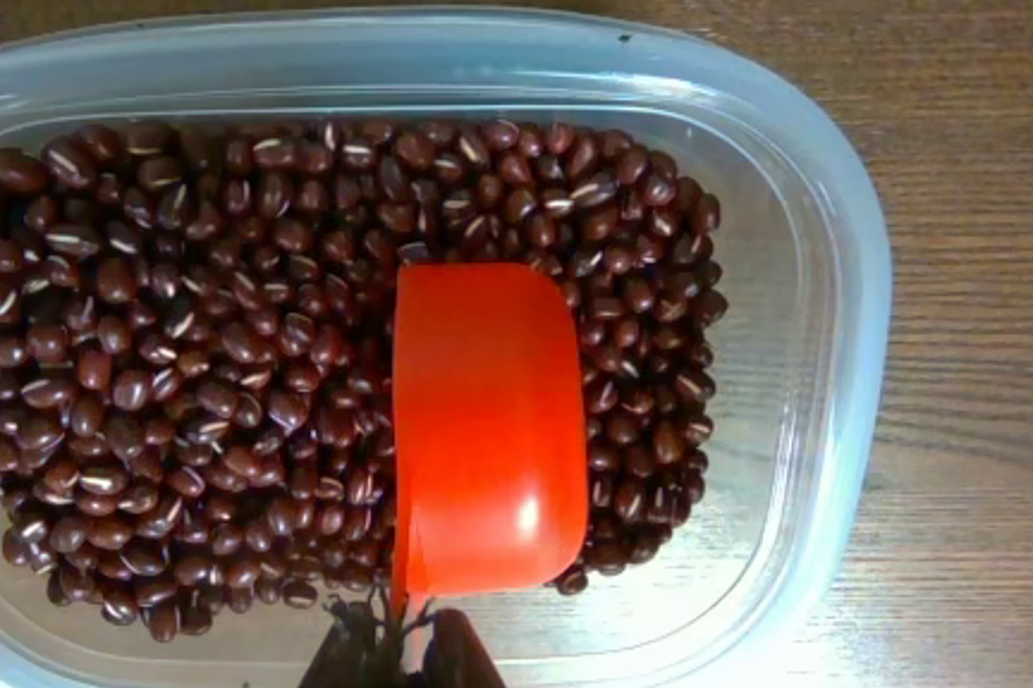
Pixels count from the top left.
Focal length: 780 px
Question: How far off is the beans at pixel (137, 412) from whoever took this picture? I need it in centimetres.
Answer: Its depth is about 13.5 cm.

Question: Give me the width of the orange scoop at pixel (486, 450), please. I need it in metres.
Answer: It's about 0.028 m across.

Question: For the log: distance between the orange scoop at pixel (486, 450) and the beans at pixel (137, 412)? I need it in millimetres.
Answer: It comes to 63 mm.

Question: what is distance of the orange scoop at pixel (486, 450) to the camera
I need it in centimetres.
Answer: Close to 11.1 cm.

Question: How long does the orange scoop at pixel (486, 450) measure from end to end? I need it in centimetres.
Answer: It comes to about 5.1 cm.

